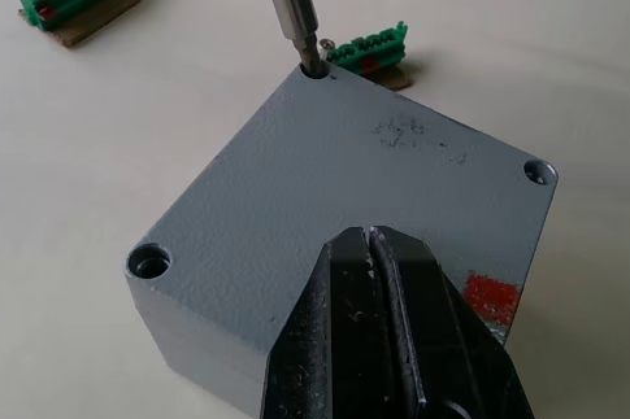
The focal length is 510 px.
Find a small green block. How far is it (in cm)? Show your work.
Position in the image: (378, 51)
Endpoints: (365, 38), (377, 69)
Apparent span = √((377 − 365)² + (69 − 38)²) = 33 px
Actual span ≈ 1.3 cm
Depth = focal length × actual span ÷ apparent span = 510 × 1.3 ÷ 33 = 20.1 cm
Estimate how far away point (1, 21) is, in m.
0.213
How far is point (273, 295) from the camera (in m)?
0.099
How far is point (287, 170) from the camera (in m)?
0.116
